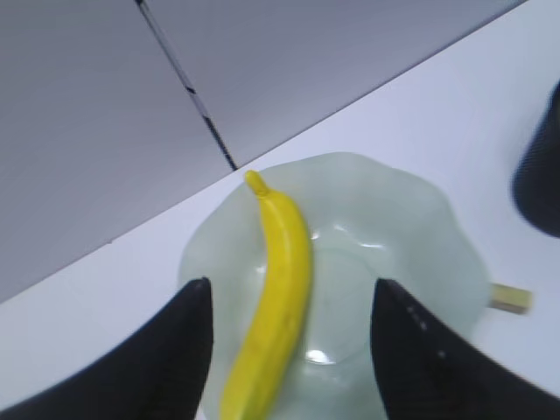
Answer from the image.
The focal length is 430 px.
Along the gripper's pointing direction, the banana seen at column 278, row 272 lies ahead of the fingertips by 18cm.
Relative to the jaws, the side-to-side position of the plate seen at column 411, row 254 is 10cm right.
Along the gripper's pointing direction, the plate seen at column 411, row 254 lies ahead of the fingertips by 19cm.
